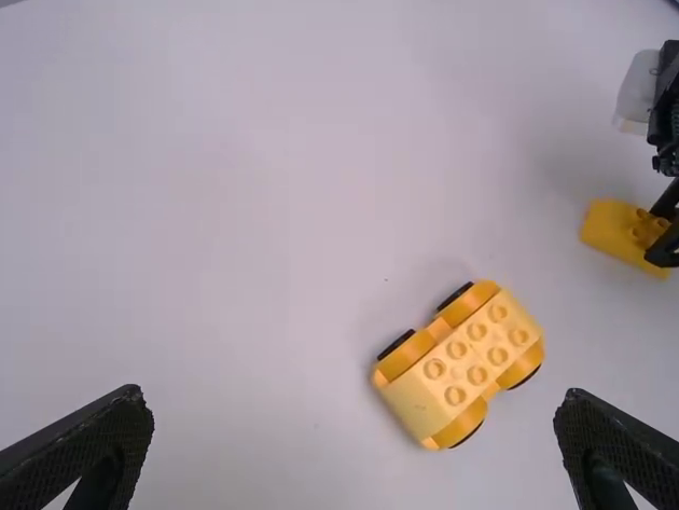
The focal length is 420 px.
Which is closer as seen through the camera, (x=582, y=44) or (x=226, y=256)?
(x=226, y=256)

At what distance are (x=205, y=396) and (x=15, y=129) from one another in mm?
211

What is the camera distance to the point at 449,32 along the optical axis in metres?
0.350

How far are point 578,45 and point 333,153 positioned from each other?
0.252 metres

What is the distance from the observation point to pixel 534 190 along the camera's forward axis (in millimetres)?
301

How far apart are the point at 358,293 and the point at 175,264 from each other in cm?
11.1

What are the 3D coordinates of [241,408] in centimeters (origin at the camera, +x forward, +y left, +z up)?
(22.8, 5.3, -8.3)

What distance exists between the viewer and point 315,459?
222 millimetres

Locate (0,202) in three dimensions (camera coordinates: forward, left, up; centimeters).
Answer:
(25.4, 20.2, 3.2)

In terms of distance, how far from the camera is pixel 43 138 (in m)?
0.273

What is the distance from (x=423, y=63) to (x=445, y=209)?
0.131 m

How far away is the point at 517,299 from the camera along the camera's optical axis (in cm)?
26.9

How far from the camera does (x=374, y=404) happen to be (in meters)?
0.236

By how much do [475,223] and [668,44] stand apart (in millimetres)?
136

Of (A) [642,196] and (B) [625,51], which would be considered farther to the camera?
(B) [625,51]

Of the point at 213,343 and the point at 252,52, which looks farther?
the point at 252,52

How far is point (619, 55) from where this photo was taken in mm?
365

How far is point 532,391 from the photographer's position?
0.248 m

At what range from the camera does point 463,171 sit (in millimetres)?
300

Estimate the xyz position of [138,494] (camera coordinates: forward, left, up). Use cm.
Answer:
(20.8, 10.0, -11.9)

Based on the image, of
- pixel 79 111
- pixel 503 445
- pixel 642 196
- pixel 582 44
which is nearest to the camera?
pixel 503 445

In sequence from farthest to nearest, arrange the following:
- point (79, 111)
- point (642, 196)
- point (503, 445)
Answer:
1. point (642, 196)
2. point (79, 111)
3. point (503, 445)

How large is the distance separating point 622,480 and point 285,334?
0.191m
